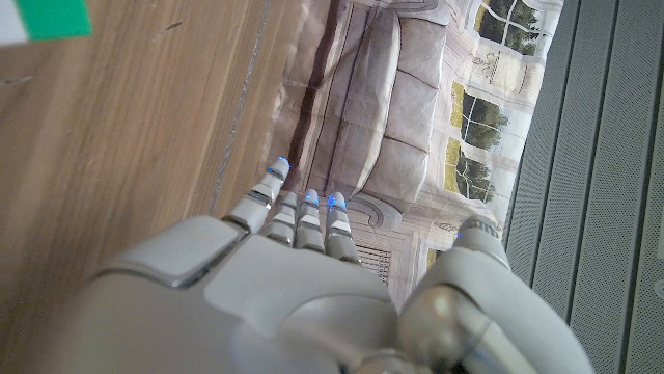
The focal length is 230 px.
If you stretched a string from the spot at pixel (x=233, y=181) straight to the spot at pixel (x=216, y=97), how long would it be?
Answer: 0.187 m.
Which is farther from the spot the photo was taken from, the spot at pixel (x=368, y=129) or the spot at pixel (x=133, y=94)?
Answer: The spot at pixel (x=368, y=129).
How do the spot at pixel (x=558, y=133) and the spot at pixel (x=408, y=58) compare, which is closer to the camera?
Answer: The spot at pixel (x=408, y=58).
The spot at pixel (x=590, y=46) — depth?
Answer: 1.361 m.
